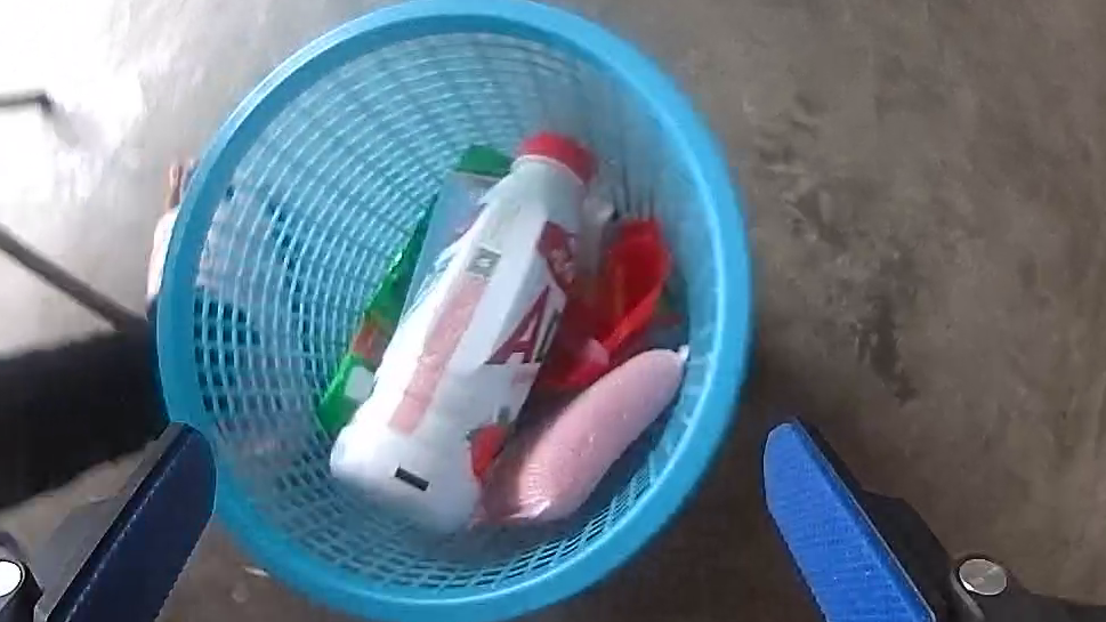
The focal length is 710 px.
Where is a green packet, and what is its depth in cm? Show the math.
Location: (476, 168)
Edge pixels: (320, 425), (491, 149)
Apparent size = sqrt((491 - 320)^2 + (425 - 149)^2) = 325 px
Real size ≈ 18.5 cm
Distance from the camera = focal length * real size / apparent size = 710 * 18.5 / 325 = 40.4 cm
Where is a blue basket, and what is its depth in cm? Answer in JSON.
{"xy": [317, 178], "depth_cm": 37.2}
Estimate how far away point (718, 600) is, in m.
0.412
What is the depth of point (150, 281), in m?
0.602
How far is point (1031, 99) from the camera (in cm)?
40.8
